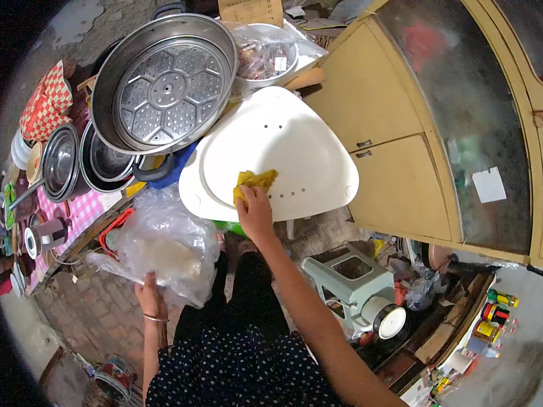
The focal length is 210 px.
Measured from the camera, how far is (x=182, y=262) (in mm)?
448

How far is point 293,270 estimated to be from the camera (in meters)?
0.363

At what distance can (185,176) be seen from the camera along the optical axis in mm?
461

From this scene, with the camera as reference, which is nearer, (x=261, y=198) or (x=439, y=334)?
(x=261, y=198)

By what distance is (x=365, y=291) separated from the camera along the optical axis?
0.850 m

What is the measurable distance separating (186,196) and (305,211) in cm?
31.1

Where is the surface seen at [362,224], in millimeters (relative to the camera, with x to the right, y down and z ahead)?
(553, 127, 1181)

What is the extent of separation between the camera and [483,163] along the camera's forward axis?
34.8cm

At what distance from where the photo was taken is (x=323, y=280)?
104.6cm

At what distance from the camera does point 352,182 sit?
0.552m

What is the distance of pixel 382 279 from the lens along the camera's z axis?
2.847 ft

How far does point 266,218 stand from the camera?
1.452ft

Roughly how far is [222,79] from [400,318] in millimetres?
1132

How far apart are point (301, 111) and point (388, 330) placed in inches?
37.92

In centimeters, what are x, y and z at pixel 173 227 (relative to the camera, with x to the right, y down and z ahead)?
(-27.6, 6.3, 53.5)

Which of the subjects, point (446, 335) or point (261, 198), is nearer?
point (261, 198)

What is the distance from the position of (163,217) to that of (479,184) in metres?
0.919

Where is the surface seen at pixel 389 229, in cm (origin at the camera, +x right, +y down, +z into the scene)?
(61.5, 13.3, 96.0)

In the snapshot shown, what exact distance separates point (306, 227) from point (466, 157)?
3.039 ft

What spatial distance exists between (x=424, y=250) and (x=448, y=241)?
41.5cm
